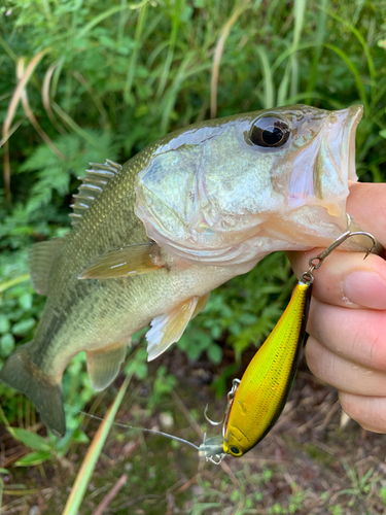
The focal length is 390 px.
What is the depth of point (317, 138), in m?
0.120
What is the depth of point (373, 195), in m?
0.132
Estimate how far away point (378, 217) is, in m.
0.129
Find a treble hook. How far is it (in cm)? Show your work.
Position in the image: (334, 247)
Edges: (301, 275), (370, 233)
Size in pixels = √((370 − 301)² + (275 − 233)²) = 81 px
Physical size ≈ 2.6 cm
Depth = focal length × physical size ÷ size in pixels = 390 × 2.6 ÷ 81 = 12.5 cm
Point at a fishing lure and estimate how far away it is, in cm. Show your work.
Position in the image: (265, 374)
Edges: (209, 460), (357, 232)
Size in pixels = √((357 − 209)² + (460 − 232)²) = 272 px
Physical size ≈ 9.4 cm
Depth = focal length × physical size ÷ size in pixels = 390 × 9.4 ÷ 272 = 13.5 cm
